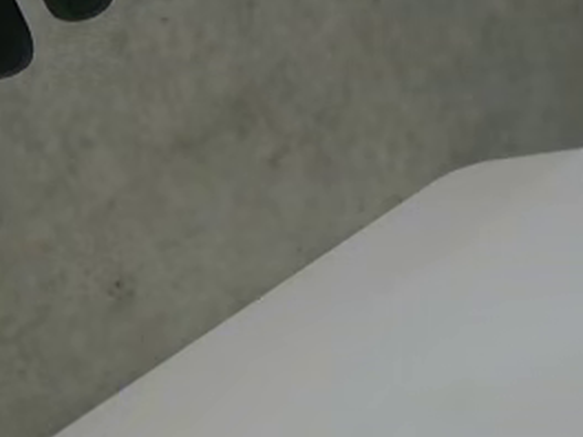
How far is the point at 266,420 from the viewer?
54.2cm

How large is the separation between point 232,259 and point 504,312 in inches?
12.33

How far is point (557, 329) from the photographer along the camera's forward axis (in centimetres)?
50.3

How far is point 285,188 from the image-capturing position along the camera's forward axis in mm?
847

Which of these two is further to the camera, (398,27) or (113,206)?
(398,27)

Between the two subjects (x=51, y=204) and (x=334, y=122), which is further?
(x=334, y=122)

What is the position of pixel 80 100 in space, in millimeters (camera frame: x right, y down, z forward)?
(-171, -95, 721)

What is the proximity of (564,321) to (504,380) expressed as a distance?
6.6 cm

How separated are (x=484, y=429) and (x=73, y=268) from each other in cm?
39.4

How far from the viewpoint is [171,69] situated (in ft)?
2.547

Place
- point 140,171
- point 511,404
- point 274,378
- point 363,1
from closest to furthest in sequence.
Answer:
point 511,404, point 274,378, point 140,171, point 363,1

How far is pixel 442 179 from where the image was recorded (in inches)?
38.14

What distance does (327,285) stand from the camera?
0.760m

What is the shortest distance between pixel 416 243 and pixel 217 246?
0.590 ft

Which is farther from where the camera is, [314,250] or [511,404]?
[314,250]

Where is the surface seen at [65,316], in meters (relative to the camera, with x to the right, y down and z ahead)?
(-0.180, 0.079, 0.698)

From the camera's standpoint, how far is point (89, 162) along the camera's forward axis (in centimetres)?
72.2

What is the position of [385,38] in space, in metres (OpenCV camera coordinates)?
(0.102, -0.193, 0.946)

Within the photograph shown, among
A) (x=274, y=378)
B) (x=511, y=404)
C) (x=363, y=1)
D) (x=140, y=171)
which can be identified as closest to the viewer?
(x=511, y=404)

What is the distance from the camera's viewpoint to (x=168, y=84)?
2.538 feet

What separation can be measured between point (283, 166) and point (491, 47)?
1.191ft

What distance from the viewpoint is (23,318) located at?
0.678m

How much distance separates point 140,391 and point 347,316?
0.587 ft
